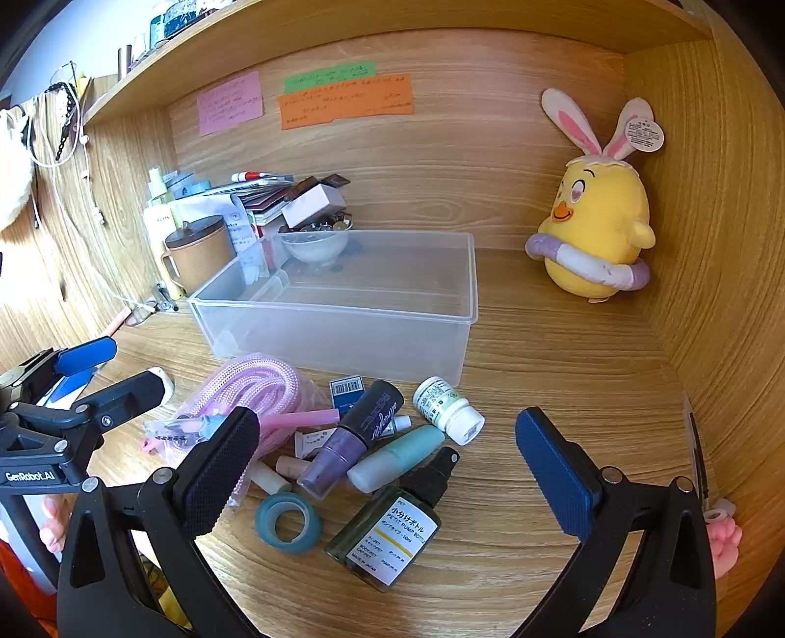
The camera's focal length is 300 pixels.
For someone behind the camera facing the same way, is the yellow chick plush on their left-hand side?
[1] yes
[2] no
2

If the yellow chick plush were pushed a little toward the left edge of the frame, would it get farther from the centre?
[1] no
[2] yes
1

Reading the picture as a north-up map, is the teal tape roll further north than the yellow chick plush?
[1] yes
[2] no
2

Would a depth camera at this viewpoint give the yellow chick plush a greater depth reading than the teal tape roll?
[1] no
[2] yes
2

